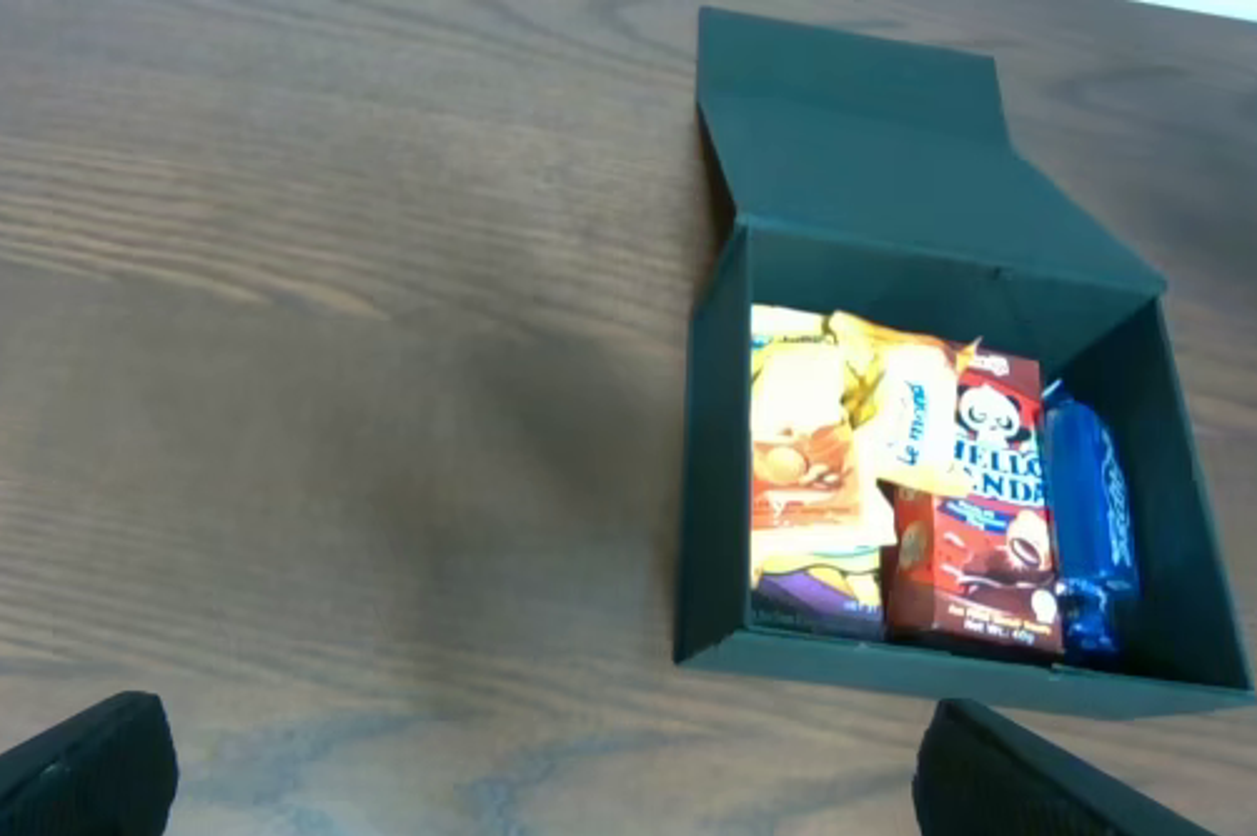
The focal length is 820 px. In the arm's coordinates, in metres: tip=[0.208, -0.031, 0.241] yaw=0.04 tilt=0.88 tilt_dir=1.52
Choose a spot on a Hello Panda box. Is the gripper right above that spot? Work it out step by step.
Hello Panda box: at (975, 561)
Spot straight below the gripper: (460, 792)
Error right in the image ~ 0.206 m
Error up in the image ~ 0.089 m
Image right, in the arm's axes = (cos(yaw), sin(yaw)) = (cos(0.04), sin(0.04)) = (0.999, 0.040)
Image up, in the arm's axes = (-sin(yaw), cos(yaw)) = (-0.040, 0.999)
Move = error right * image right + error up * image up = 0.206 * (0.999, 0.040) + 0.089 * (-0.040, 0.999) = (0.202, 0.097) m
Goal = tip + move = (0.208, -0.031) + (0.202, 0.097) = (0.410, 0.066) m
Distance to move = sqrt(0.202**2 + 0.097**2) = 0.224 m
Lined up (within 0.02 m)? 0.224 >= 0.02, so no
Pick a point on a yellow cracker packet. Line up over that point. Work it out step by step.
Yellow cracker packet: at (902, 364)
Spot straight below the gripper: (460, 792)
Error right in the image ~ 0.175 m
Error up in the image ~ 0.167 m
Image right, in the arm's axes = (cos(yaw), sin(yaw)) = (cos(0.04), sin(0.04)) = (0.999, 0.040)
Image up, in the arm's axes = (-sin(yaw), cos(yaw)) = (-0.040, 0.999)
Move = error right * image right + error up * image up = 0.175 * (0.999, 0.040) + 0.167 * (-0.040, 0.999) = (0.168, 0.174) m
Goal = tip + move = (0.208, -0.031) + (0.168, 0.174) = (0.376, 0.143) m
Distance to move = sqrt(0.168**2 + 0.174**2) = 0.242 m
Lined up before the move (within 0.02 m)? 0.242 >= 0.02, so no
